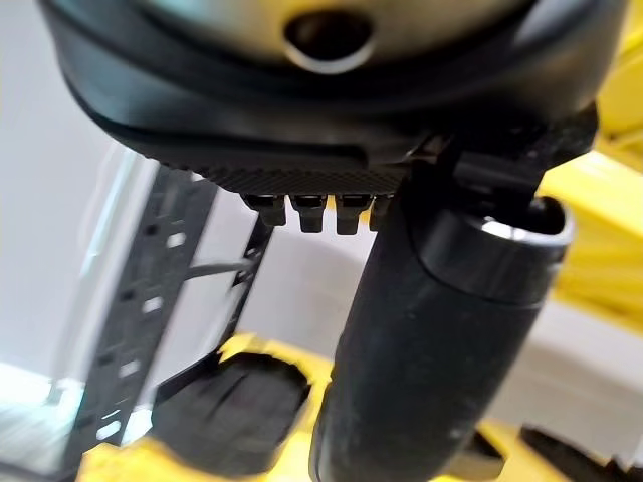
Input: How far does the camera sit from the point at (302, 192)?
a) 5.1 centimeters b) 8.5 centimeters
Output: b) 8.5 centimeters
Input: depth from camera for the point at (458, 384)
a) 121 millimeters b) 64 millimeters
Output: b) 64 millimeters
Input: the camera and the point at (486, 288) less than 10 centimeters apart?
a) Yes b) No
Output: a) Yes
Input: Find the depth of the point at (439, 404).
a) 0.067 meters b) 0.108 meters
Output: a) 0.067 meters
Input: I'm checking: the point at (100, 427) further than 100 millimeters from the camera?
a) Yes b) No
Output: a) Yes
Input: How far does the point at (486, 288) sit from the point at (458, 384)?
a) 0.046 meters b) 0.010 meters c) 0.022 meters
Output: c) 0.022 meters
